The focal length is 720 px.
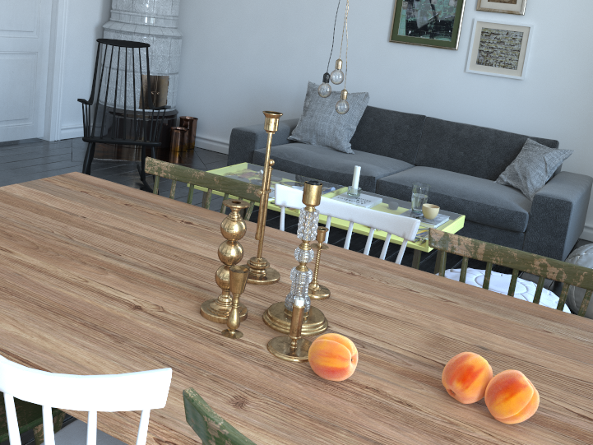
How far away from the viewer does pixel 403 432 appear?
122 cm

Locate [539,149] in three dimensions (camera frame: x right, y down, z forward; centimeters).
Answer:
(159, -48, 477)

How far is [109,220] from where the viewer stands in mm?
2057

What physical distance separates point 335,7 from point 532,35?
1606 millimetres

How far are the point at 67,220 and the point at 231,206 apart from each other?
2.44 feet

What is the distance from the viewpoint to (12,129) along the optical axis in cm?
594

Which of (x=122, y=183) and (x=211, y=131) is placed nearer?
(x=122, y=183)

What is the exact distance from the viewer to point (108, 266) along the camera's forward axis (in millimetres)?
1728

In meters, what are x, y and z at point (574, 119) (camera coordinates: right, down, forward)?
(1.99, -0.74, 5.21)

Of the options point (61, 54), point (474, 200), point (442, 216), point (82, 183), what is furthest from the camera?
point (442, 216)

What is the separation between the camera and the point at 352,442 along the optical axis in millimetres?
1166

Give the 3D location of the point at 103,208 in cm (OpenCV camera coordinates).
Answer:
(-58, -4, 216)

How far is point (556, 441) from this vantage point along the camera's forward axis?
126 cm

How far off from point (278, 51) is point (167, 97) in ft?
4.29

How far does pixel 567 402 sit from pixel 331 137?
4.07 metres

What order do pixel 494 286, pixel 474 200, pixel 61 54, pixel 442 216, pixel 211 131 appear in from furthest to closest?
1. pixel 442 216
2. pixel 211 131
3. pixel 61 54
4. pixel 474 200
5. pixel 494 286

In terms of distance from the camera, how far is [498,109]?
5.44 m

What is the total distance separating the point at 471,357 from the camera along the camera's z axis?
1.33 metres

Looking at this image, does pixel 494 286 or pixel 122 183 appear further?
pixel 122 183

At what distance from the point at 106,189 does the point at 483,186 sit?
10.0 feet

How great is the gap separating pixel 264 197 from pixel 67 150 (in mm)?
4690

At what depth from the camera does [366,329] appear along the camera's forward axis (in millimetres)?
1584

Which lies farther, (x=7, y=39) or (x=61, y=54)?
(x=61, y=54)
